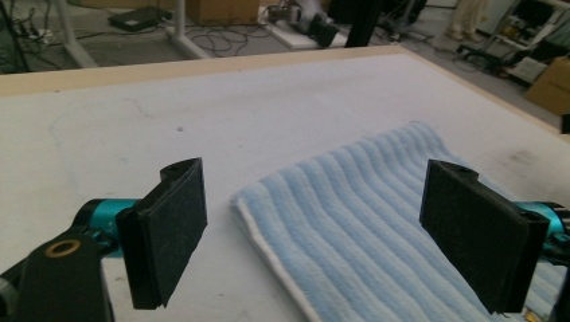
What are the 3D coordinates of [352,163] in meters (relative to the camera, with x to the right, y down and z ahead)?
(0.063, 0.002, 0.274)

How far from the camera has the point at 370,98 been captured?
411mm

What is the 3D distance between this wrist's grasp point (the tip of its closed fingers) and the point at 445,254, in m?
0.05

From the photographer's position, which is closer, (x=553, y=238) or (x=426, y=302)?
(x=553, y=238)

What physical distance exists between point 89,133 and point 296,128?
0.625 ft

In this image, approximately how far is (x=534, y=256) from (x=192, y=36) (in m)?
2.24

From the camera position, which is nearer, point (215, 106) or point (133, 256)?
point (133, 256)

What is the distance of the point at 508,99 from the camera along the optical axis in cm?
243.1

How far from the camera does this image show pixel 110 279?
0.532ft

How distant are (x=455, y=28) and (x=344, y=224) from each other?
427.5 cm

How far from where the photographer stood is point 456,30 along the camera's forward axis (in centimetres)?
357.7

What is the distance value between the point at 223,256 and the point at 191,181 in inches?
4.56

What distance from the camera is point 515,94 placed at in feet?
8.43

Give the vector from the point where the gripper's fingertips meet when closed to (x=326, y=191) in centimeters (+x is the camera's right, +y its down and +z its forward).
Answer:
(2.5, 1.8, 13.6)

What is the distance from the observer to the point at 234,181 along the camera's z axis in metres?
0.24

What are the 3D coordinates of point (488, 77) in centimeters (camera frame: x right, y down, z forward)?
(195.5, -80.9, 278.2)

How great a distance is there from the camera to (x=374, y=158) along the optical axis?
0.29 m

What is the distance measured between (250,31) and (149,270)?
8.207 feet

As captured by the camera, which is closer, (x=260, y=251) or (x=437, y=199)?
(x=437, y=199)

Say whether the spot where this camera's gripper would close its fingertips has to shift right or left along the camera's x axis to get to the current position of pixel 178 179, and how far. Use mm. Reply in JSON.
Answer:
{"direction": "left", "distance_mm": 39}

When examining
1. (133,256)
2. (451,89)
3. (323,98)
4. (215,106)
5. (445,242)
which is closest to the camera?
(133,256)

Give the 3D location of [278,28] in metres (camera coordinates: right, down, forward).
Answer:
(-0.052, -1.089, 2.390)

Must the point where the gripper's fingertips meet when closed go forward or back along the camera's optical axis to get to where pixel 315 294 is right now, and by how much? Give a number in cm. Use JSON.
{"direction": "forward", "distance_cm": 6.8}

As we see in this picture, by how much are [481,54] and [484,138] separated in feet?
10.66

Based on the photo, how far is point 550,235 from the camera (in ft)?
0.23

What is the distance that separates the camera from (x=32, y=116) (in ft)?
0.80

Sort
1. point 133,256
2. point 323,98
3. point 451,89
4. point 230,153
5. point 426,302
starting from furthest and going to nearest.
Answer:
point 451,89 → point 323,98 → point 230,153 → point 426,302 → point 133,256
